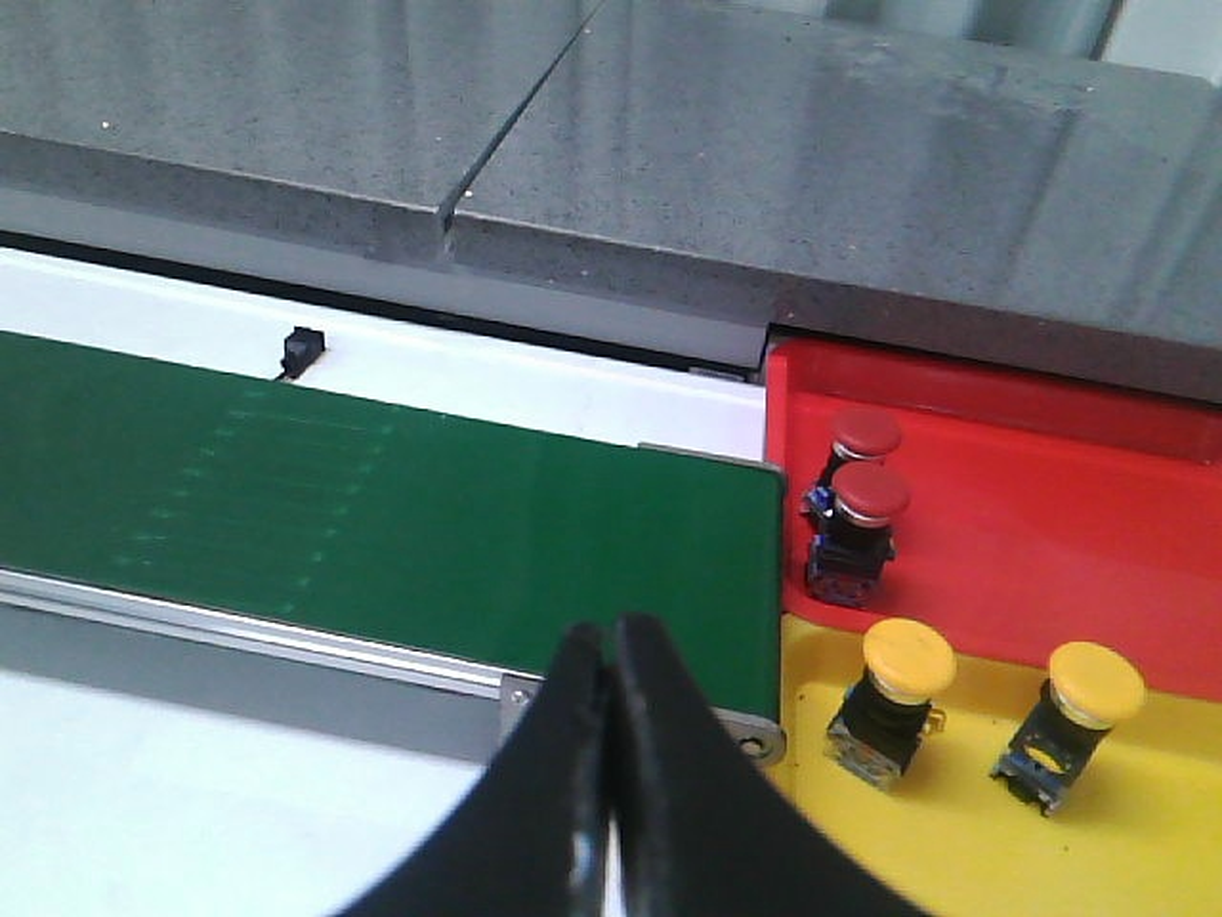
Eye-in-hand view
Looking at the red button @ (867, 430), how wide is it?

The width of the red button @ (867, 430) is 35 mm.

Estimate the distance that separates the yellow button @ (909, 658) and the red tray @ (1062, 520).

The red tray @ (1062, 520) lies at a distance from the yellow button @ (909, 658) of about 246 mm.

Can you estimate how far the red button @ (867, 430) is from the yellow tray @ (948, 839)?

Measured in 3D, the distance from the yellow tray @ (948, 839) to the red button @ (867, 430) is 198 mm.

